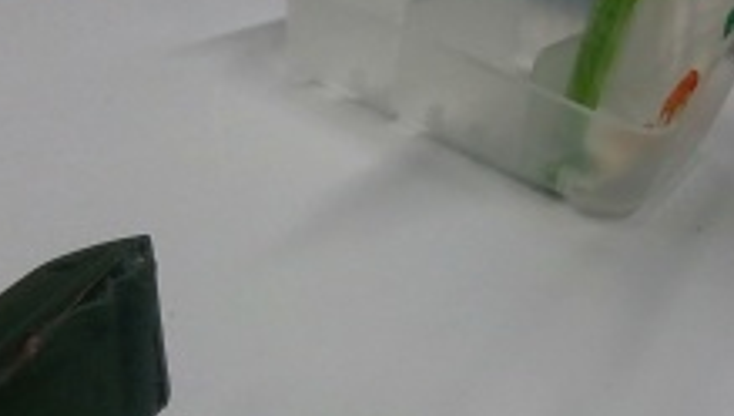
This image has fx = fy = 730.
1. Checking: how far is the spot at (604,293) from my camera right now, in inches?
11.2
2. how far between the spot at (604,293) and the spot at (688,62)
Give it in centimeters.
11.4
